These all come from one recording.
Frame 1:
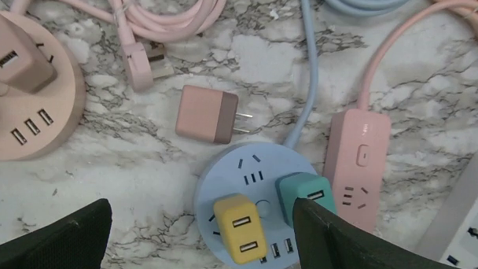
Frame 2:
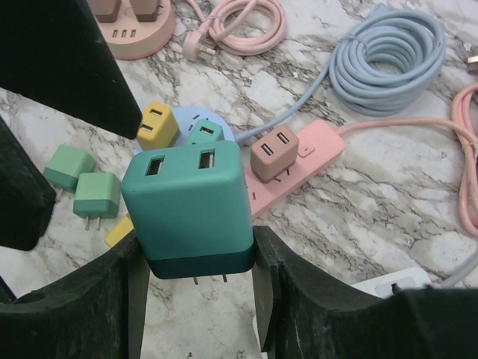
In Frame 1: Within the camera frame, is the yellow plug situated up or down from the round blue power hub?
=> down
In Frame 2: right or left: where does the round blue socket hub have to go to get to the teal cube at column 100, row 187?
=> left
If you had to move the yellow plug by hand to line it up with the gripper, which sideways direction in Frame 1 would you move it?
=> left
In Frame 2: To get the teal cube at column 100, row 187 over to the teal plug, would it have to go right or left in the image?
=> right
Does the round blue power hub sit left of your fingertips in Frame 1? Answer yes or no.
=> no
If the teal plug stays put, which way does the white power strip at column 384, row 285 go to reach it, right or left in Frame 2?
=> left
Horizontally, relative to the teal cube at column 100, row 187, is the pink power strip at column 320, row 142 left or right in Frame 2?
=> right
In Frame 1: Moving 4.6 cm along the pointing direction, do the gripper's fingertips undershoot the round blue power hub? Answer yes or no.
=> yes
